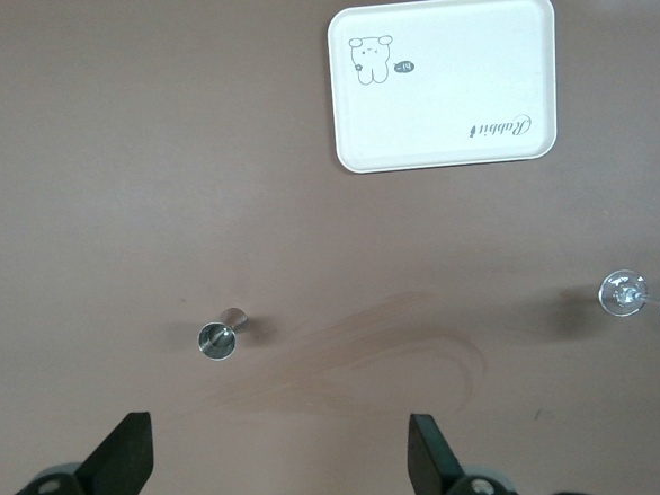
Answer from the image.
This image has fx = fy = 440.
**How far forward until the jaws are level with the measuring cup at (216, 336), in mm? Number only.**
383

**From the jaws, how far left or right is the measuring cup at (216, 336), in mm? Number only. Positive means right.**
-105

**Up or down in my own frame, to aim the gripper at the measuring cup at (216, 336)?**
down

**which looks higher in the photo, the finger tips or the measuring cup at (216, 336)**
the measuring cup at (216, 336)

